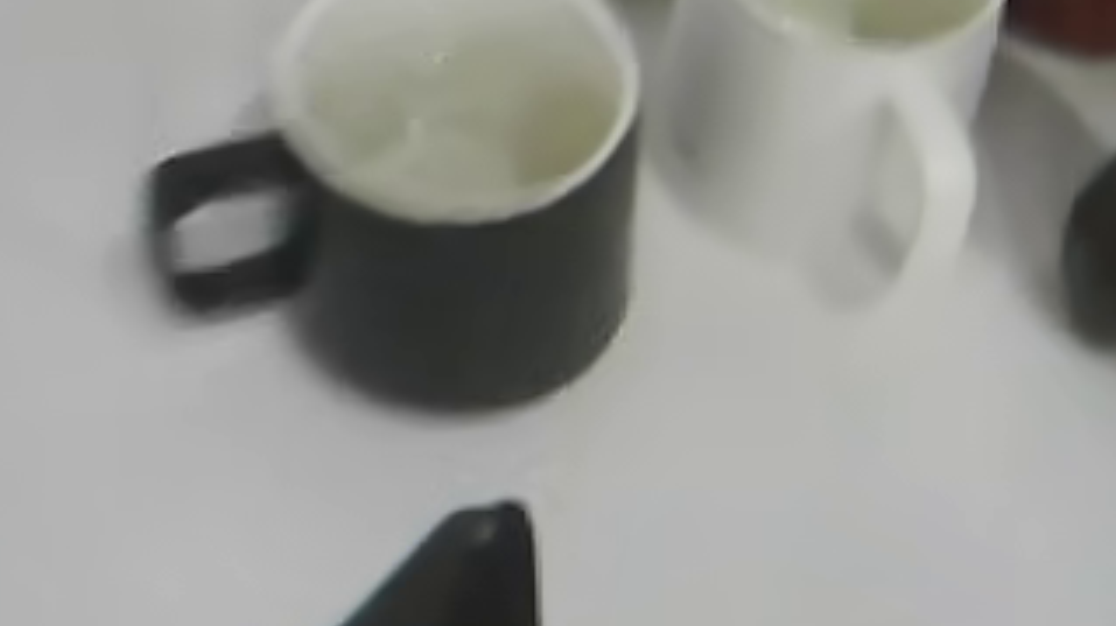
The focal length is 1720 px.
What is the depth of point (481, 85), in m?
0.457
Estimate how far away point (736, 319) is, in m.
0.467
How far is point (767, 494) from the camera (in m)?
0.435
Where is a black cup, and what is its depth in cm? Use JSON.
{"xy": [446, 159], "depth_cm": 47.1}
